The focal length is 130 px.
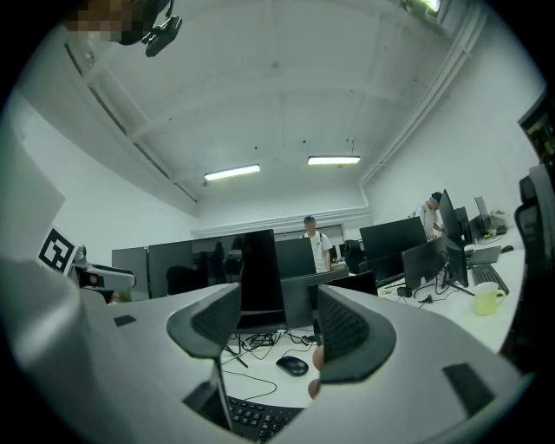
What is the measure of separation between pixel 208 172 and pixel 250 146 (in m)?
1.248

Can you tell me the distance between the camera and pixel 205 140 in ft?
7.364

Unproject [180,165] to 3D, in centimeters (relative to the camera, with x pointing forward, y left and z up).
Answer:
(267.2, 245.6, 138.5)

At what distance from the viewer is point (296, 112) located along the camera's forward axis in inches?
78.77

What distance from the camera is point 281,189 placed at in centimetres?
385.4

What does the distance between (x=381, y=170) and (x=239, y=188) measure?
13.558 ft

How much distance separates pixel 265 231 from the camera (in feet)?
1.471

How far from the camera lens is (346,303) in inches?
3.23

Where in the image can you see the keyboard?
(251,419)

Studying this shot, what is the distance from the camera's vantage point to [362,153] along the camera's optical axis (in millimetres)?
2982

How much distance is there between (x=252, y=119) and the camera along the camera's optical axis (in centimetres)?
204.6

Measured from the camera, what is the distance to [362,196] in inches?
143.28

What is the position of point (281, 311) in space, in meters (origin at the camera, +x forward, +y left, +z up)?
(0.384, -0.007, -0.303)

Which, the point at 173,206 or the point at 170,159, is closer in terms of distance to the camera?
the point at 170,159

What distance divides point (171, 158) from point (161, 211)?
1262 millimetres

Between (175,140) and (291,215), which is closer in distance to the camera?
(175,140)

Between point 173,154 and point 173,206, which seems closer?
point 173,154

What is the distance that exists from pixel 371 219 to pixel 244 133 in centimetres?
423.5
